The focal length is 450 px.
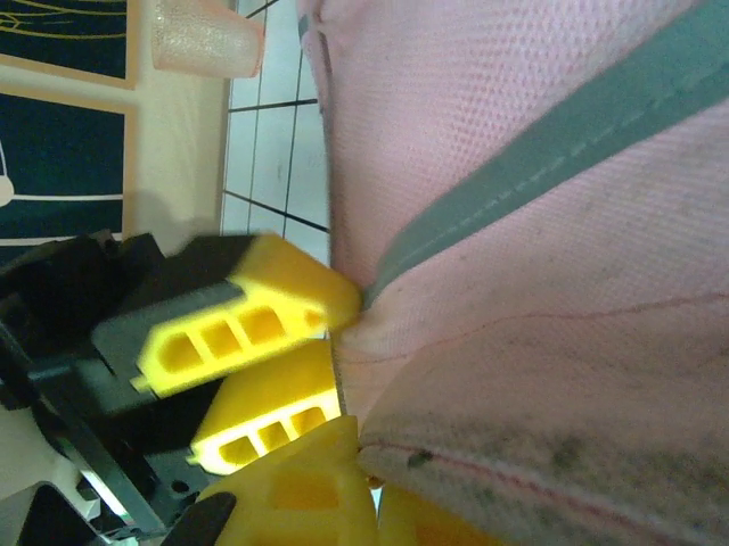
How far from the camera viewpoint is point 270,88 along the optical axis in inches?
17.66

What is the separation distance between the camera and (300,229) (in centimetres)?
39.7

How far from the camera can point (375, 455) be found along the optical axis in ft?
0.237

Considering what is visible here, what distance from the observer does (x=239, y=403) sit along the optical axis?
147 mm

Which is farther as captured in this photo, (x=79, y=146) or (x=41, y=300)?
(x=79, y=146)

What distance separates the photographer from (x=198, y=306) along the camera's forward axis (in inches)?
4.56

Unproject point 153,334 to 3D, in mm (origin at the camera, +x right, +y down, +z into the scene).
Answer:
(-55, 15, 117)

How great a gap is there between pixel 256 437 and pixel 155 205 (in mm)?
572

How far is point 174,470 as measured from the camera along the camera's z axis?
0.464 feet

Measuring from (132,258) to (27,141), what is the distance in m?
0.517

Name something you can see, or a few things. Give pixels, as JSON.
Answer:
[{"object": "bag", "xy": [535, 341]}]

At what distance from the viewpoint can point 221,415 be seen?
145mm

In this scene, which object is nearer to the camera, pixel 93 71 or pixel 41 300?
pixel 41 300

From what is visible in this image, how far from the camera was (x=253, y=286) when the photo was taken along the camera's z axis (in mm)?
116

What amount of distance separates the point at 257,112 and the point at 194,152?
0.198 meters

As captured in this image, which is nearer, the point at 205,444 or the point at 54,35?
the point at 205,444

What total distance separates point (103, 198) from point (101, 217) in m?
0.026

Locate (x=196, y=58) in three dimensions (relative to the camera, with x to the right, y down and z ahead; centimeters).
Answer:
(-16.5, -21.7, 44.0)
